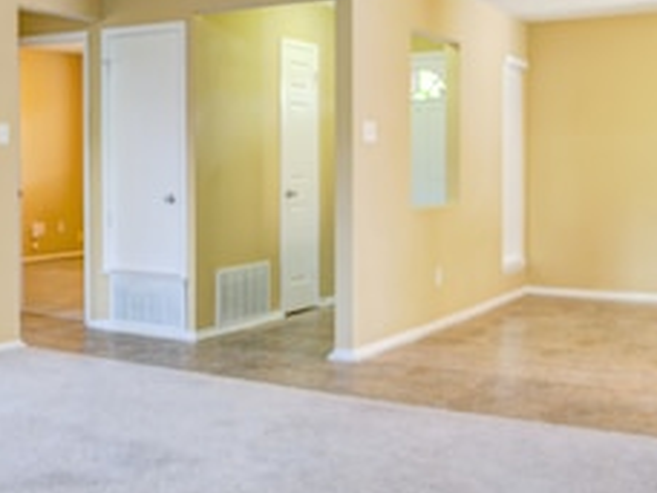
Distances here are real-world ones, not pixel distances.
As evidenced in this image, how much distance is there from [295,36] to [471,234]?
80.2 inches

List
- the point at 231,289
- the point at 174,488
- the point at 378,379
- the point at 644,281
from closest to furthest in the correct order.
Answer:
the point at 174,488
the point at 378,379
the point at 231,289
the point at 644,281

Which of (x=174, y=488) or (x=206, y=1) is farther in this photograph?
(x=206, y=1)

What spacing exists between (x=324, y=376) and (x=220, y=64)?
2366mm

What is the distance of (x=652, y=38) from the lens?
26.6 ft

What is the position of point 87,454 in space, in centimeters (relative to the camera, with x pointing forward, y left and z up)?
(374, 96, -82)

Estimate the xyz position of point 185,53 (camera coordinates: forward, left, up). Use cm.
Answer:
(607, 94, 127)

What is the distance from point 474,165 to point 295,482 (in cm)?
424

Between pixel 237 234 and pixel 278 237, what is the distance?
540 mm

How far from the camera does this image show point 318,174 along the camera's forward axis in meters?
7.63

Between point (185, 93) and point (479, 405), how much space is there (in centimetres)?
282

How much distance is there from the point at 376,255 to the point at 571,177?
3.33 meters

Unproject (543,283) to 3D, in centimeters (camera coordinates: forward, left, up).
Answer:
(868, -189, -32)

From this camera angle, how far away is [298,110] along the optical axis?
7330mm

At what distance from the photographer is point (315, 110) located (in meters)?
7.59

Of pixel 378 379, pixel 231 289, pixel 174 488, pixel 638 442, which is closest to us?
pixel 174 488

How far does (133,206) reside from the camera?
6426 mm

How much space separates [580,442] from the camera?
13.3 ft

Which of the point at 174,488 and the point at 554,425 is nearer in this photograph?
the point at 174,488

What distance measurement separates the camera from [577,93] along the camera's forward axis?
842 centimetres

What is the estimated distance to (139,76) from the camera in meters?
6.28

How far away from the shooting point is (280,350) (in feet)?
19.4

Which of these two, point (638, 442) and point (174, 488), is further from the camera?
point (638, 442)
